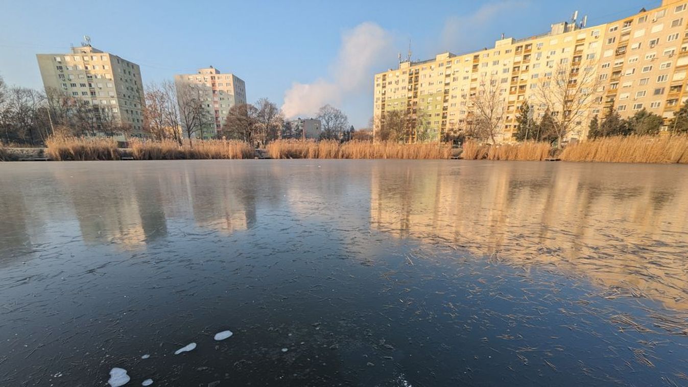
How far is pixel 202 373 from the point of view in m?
0.91

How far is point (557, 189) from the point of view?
4844 mm

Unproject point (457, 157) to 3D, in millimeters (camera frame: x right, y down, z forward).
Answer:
(7871, -2500, 18344)

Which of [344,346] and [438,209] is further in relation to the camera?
[438,209]

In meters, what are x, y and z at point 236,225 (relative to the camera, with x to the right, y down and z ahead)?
(-1.06, 0.32, 2.61)

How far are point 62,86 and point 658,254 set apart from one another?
89.9 m

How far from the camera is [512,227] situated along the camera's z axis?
258 centimetres

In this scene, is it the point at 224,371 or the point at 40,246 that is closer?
the point at 224,371

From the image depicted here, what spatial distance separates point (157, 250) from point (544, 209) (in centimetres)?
415

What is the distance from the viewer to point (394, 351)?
39.7 inches

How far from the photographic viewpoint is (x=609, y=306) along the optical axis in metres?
1.30

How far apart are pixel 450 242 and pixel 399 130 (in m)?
50.9

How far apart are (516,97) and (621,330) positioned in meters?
60.6

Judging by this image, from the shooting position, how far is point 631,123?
32.7 m

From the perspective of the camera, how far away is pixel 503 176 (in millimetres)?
7004

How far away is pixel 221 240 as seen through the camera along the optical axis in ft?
7.26

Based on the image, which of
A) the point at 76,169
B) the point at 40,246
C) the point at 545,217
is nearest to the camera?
the point at 40,246

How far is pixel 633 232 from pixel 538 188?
9.13 ft

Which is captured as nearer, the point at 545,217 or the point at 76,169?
the point at 545,217

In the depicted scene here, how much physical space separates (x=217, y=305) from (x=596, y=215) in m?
3.87

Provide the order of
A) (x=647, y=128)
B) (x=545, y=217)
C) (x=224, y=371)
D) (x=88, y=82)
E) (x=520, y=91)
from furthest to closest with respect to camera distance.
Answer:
(x=88, y=82)
(x=520, y=91)
(x=647, y=128)
(x=545, y=217)
(x=224, y=371)

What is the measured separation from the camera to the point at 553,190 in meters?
4.80

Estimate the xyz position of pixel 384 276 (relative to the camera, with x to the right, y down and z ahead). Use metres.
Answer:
(0.24, 0.51, 1.60)
